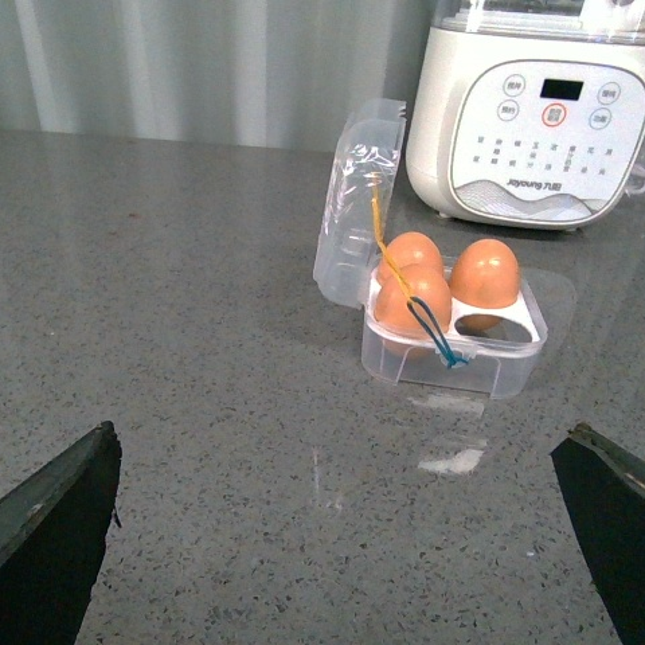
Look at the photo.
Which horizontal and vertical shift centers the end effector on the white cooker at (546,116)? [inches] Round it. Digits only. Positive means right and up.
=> 8, 0
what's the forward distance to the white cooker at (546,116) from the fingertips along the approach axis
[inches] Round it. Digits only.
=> 15
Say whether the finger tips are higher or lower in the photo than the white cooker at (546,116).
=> lower
